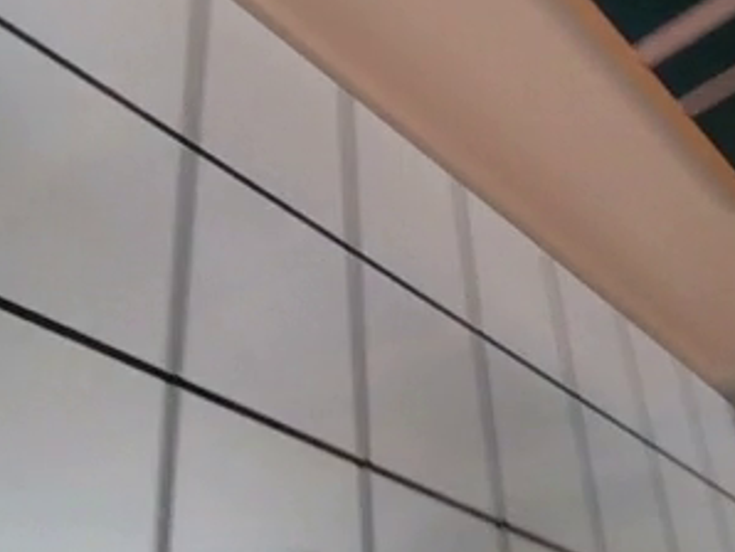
Q: Checking: how far is point [640, 269] from my camera right now (inches)?
A: 27.9 inches
Q: Distance from camera to point [615, 3] minus distance to point [75, 198]: what is it (inches)?
A: 7.5 inches
Q: What's the camera's distance to point [43, 227] (inches)?
A: 11.7 inches
Q: Estimate the real-world distance between point [43, 227] and point [499, 205]. Answer in inches.
A: 14.9 inches
Q: closest to cam between point [499, 205] and point [506, 343]?
A: point [506, 343]
Q: Range to point [714, 533] (inches)?
A: 26.6 inches
